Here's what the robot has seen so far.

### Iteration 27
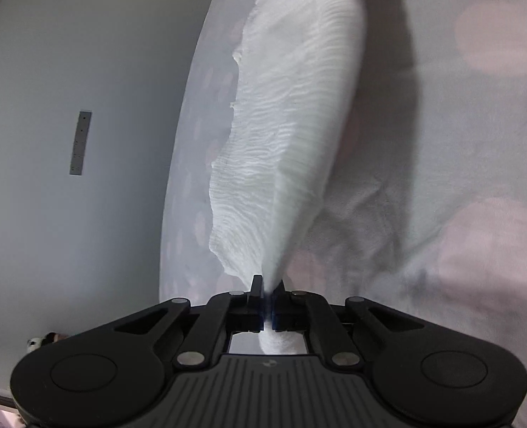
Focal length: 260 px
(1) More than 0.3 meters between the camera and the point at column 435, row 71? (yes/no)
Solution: no

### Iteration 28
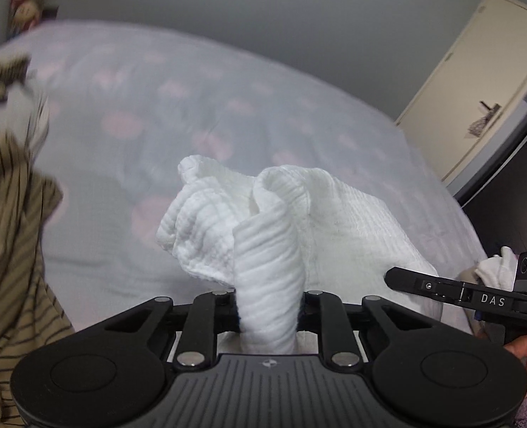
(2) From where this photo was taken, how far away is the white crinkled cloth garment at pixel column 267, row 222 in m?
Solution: 0.111
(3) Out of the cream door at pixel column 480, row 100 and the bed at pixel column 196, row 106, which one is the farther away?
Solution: cream door
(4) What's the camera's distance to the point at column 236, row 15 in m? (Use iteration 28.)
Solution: 1.273
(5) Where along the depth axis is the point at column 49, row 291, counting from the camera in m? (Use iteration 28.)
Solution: 0.177
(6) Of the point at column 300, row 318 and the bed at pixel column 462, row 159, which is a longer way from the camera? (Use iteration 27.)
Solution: bed at pixel column 462, row 159
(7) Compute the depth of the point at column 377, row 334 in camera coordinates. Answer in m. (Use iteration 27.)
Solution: 0.068
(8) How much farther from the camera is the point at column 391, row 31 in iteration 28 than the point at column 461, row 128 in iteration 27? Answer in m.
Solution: 1.290
